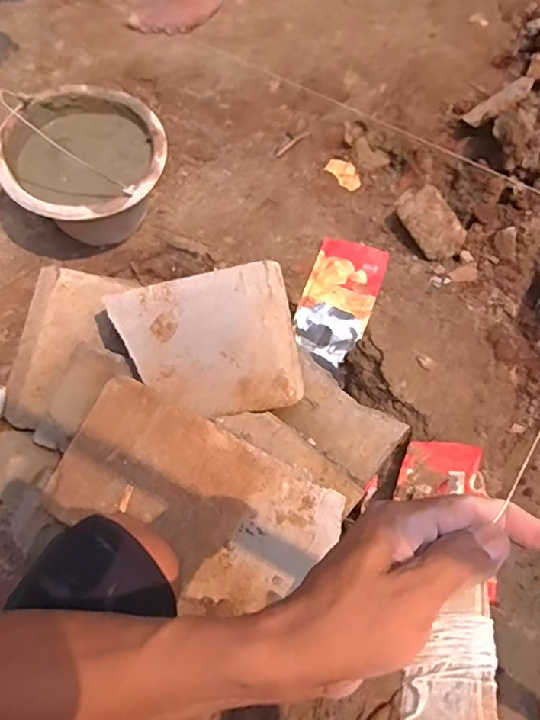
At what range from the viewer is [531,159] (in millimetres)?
909

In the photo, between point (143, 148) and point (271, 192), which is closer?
point (143, 148)

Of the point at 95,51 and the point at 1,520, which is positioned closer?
the point at 1,520

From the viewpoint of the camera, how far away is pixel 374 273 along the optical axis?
0.933 m

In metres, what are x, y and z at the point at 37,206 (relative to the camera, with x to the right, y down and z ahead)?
(-0.339, -0.224, 0.845)

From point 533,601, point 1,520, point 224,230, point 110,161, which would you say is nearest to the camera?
point 533,601

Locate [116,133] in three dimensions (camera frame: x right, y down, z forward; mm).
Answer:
(-240, -355, 903)

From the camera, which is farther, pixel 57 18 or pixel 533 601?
pixel 57 18

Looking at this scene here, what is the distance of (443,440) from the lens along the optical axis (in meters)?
0.827

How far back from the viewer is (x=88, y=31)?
3.482 feet

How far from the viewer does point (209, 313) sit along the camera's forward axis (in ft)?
2.531

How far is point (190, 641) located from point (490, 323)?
77.1cm

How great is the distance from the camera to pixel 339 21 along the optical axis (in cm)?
104.4

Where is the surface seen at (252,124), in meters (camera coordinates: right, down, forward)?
(-0.030, -0.423, 1.031)

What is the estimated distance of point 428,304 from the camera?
92.0 cm

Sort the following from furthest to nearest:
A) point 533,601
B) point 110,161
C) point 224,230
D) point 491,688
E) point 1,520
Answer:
point 224,230 > point 110,161 > point 1,520 > point 533,601 > point 491,688

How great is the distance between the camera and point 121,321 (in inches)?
31.66

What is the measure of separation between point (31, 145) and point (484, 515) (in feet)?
2.861

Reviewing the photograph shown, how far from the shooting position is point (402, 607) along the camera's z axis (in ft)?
0.858

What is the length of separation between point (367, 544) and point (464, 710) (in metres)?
0.080

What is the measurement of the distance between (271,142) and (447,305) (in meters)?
0.430

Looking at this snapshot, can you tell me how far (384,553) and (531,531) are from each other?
8.5 cm

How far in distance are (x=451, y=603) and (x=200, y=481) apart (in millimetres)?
462
